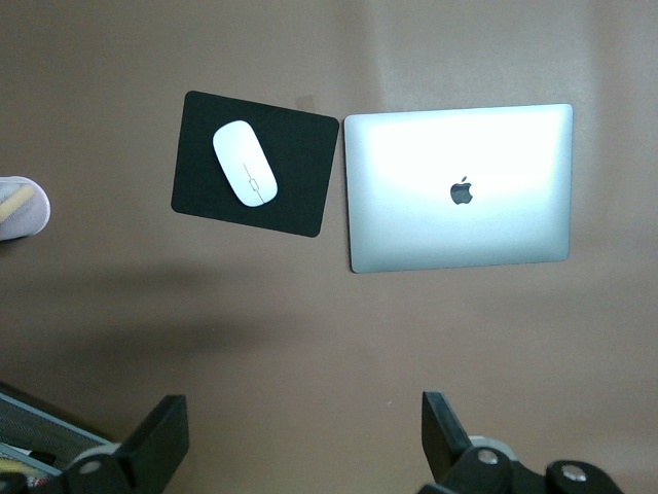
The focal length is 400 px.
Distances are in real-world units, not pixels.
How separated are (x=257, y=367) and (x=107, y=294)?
0.776 ft

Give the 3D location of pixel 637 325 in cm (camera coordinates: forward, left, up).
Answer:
(57.4, -44.4, -10.8)

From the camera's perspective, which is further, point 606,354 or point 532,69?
point 606,354

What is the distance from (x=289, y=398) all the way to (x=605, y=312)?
1.560 ft

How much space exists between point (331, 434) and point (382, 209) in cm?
34.4

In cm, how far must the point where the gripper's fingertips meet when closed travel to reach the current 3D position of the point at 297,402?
45.6

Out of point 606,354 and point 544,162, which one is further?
point 606,354

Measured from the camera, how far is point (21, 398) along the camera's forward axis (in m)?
0.583

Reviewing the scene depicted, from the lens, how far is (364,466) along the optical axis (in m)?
0.606

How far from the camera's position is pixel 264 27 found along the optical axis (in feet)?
1.663

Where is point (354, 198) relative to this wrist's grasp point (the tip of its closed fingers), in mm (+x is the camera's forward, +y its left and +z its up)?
(372, -40, 134)

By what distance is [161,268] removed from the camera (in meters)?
0.555

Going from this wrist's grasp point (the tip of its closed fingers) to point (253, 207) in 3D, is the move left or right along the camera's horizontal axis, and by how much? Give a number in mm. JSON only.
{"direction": "left", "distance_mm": 97}

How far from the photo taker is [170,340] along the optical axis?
1.875ft

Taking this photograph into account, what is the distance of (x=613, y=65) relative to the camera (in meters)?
0.516

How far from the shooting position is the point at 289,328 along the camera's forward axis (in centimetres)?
57.0

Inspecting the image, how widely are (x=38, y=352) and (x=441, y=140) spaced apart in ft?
2.111

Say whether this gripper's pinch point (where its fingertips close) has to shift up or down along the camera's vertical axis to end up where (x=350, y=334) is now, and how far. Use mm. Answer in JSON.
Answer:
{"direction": "down", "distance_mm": 57}

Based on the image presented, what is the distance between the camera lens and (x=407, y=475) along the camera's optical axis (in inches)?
23.97

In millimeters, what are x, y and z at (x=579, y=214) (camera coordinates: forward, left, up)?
(547, -342, 51)

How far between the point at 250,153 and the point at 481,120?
30.6 cm

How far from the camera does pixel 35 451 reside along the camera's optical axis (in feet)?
1.801

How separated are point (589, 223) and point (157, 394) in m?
0.665

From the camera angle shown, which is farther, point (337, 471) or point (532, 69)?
point (337, 471)

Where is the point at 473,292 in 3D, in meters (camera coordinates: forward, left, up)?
(0.564, -0.200, -0.059)
